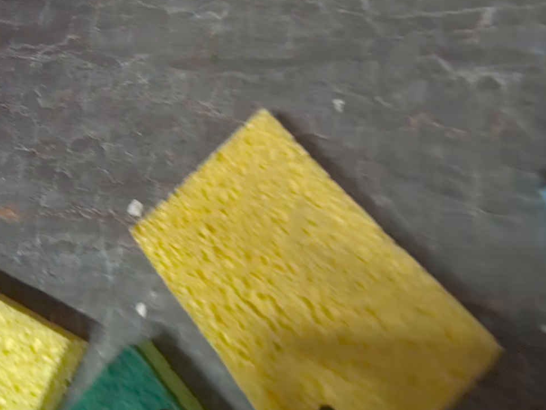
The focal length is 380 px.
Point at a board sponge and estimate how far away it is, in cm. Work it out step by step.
Location: (326, 320)
Opposite edges: (233, 376), (380, 229)
Apparent size = √((380 - 233)² + (376 - 229)²) = 208 px
True size ≈ 7.3 cm
Depth = focal length · true size / apparent size = 380 · 7.3 / 208 = 13.3 cm
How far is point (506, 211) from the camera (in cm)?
14.7
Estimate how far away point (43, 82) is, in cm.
20.8
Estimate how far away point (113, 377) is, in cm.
14.1
